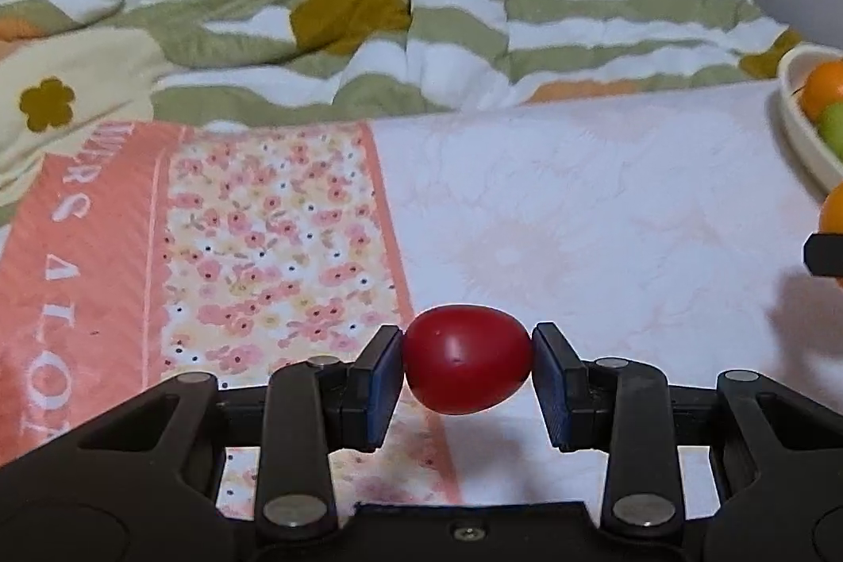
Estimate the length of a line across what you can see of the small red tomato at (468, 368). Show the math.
Physical size ≈ 2.8 cm
Endpoints: (468, 305), (468, 413)
Apparent size = 413 − 305 = 108 px
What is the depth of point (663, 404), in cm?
9.1
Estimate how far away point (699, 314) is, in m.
0.27
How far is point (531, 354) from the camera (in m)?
0.15
